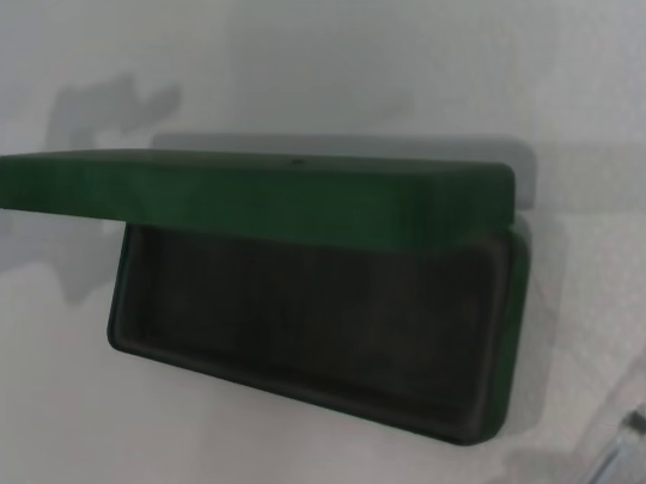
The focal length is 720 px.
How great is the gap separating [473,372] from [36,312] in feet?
0.69

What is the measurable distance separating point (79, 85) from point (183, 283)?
122mm

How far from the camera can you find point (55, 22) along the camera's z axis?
1.164 feet

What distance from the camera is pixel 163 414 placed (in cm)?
27.9

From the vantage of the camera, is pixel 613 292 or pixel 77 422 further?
pixel 77 422

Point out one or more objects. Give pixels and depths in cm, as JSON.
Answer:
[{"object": "open case", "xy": [311, 311], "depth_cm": 24.4}]

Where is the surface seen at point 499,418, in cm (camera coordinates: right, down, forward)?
(5.0, 5.0, 20.6)

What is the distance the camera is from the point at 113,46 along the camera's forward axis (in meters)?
0.33

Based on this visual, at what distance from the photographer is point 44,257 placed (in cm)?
33.2

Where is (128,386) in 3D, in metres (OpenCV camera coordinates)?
(-0.078, 0.058, 0.291)

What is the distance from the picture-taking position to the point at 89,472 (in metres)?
0.30

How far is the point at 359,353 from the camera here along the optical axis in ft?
0.76

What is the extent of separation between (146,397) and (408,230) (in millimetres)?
170

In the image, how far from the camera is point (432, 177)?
0.16 meters

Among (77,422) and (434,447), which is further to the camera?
(77,422)

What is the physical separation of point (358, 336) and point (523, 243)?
0.06 m

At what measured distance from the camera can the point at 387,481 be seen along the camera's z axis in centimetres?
22.6

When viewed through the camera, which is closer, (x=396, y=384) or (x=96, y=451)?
(x=396, y=384)
